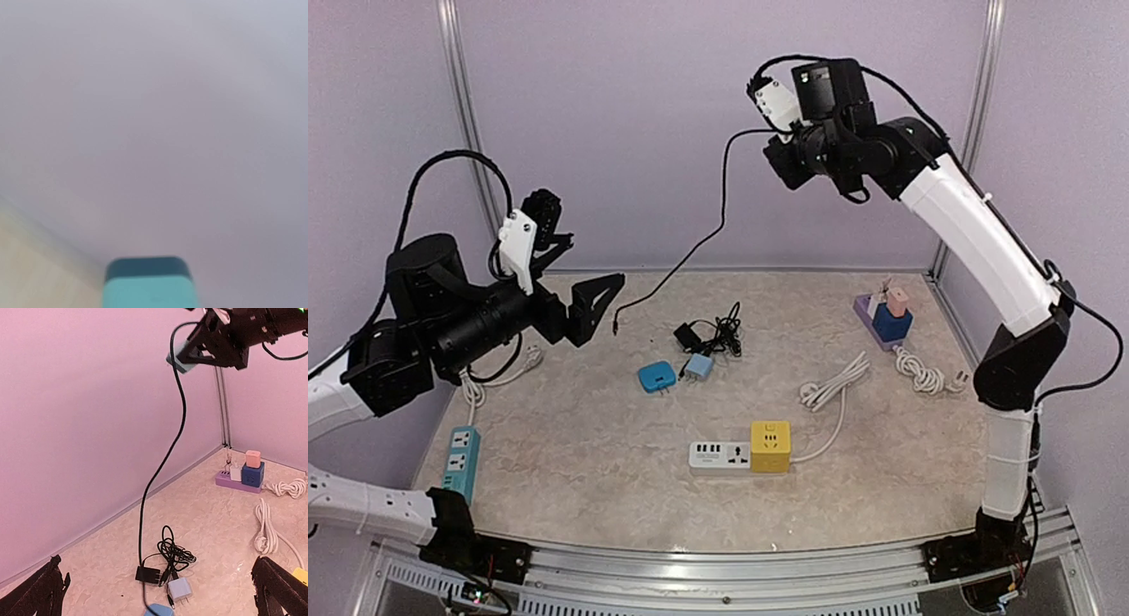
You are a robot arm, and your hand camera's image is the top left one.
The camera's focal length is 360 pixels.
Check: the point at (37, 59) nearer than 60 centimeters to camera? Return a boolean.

True

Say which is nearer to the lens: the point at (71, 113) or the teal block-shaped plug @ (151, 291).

The teal block-shaped plug @ (151, 291)

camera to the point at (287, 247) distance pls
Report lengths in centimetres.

50.0 centimeters

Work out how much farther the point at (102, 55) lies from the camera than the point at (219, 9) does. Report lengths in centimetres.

6.2 centimeters

